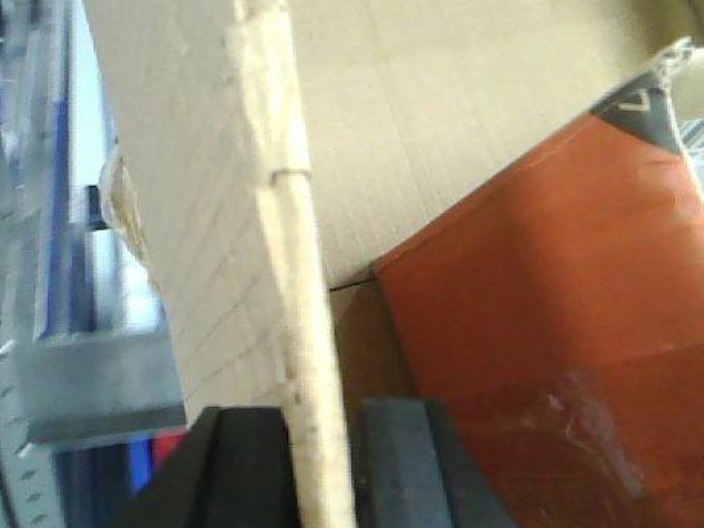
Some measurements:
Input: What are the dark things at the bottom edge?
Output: Gripper fingers
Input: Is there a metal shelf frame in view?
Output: Yes, a grey metal frame with holes is on the left.
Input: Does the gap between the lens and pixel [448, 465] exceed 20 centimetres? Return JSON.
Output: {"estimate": false}
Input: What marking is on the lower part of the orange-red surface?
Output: A whitish, shiny scuff or crease
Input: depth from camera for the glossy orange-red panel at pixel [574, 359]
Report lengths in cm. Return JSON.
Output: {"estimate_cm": 20.1}
